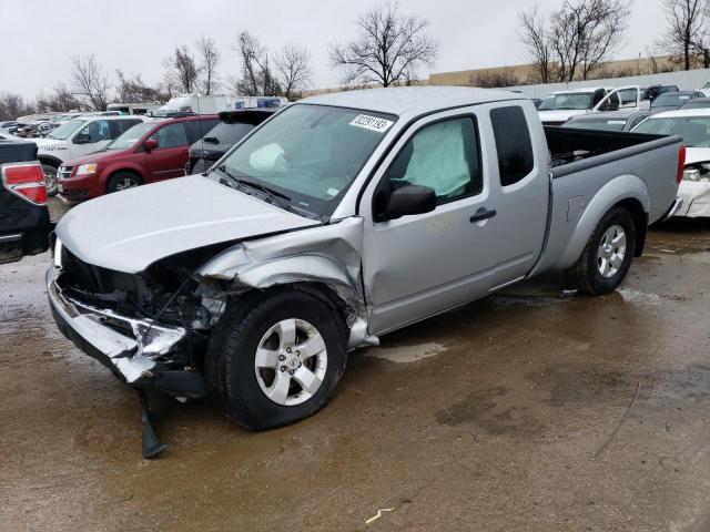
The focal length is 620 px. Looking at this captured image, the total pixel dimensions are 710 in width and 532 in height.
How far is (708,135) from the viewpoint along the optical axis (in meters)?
8.25

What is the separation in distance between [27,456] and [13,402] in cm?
71

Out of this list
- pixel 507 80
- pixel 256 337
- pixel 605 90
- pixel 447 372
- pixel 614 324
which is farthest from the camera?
pixel 507 80

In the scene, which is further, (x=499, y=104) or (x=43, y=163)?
(x=43, y=163)

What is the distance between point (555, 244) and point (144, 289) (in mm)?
3093

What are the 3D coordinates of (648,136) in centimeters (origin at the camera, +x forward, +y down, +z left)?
(616, -128, -291)

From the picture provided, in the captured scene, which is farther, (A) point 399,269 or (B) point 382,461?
(A) point 399,269

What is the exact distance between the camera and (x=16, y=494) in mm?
2920

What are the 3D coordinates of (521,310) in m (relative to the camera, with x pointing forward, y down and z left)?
(5.30, 0.38, -1.43)

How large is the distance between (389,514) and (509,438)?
2.95 ft

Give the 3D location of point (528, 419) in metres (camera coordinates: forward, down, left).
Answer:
(3.48, 0.86, -0.97)

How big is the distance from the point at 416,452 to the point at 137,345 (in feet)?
4.95

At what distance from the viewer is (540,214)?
4555mm

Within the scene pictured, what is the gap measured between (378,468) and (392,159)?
1.76m

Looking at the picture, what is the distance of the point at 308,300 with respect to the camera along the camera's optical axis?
3371 millimetres

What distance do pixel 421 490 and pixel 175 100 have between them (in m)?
28.0

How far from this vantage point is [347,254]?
3.48 m

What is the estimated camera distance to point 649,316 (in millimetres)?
5059

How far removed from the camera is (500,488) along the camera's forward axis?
2889 millimetres

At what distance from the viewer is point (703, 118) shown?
28.0ft

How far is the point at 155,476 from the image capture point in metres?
3.04

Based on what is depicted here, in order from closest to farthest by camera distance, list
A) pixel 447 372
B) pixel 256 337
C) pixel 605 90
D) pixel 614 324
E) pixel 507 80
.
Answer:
pixel 256 337 < pixel 447 372 < pixel 614 324 < pixel 605 90 < pixel 507 80

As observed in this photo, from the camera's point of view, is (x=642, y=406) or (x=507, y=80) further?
(x=507, y=80)
